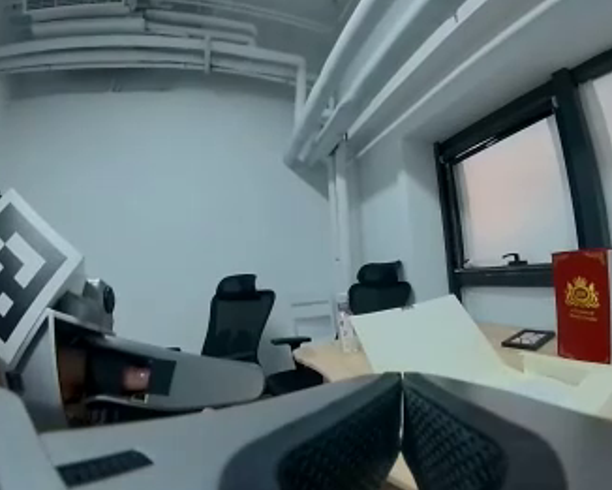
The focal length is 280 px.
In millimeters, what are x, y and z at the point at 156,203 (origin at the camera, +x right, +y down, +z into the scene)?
(-1158, -301, 2220)

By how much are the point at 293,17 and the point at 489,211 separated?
226.5 cm

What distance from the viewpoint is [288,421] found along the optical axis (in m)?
0.076

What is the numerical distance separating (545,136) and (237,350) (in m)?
2.090

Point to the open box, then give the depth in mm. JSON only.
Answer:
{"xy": [547, 383], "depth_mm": 401}

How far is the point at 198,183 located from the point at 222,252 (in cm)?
57.7

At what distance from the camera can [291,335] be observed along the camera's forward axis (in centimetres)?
235.1

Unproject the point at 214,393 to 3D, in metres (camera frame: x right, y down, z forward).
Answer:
(-0.053, 0.080, 0.154)

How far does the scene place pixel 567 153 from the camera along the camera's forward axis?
783 mm

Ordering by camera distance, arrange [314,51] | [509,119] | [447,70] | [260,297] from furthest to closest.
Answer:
[314,51] → [260,297] → [447,70] → [509,119]

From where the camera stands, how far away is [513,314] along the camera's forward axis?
117.3cm

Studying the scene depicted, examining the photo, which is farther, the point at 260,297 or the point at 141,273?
the point at 141,273

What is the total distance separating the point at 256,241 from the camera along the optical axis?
93.13 inches

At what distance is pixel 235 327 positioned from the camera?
6.199 ft

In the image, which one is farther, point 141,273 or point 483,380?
point 141,273

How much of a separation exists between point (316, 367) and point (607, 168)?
4.355ft

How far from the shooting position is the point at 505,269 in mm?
1191

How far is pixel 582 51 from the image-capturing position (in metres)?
0.616
